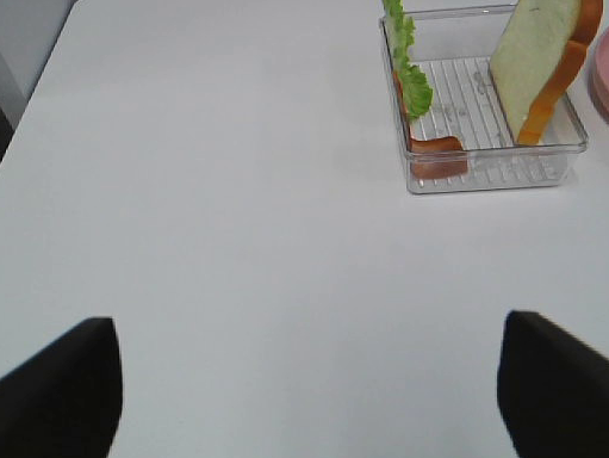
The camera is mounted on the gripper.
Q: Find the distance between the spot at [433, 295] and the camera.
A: 413 millimeters.
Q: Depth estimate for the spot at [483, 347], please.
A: 387 millimeters.
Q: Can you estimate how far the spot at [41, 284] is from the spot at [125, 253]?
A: 62 millimeters.
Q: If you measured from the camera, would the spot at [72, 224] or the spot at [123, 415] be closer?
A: The spot at [123, 415].
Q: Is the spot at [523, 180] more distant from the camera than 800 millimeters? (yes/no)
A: No.
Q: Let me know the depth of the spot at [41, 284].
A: 436 millimeters.
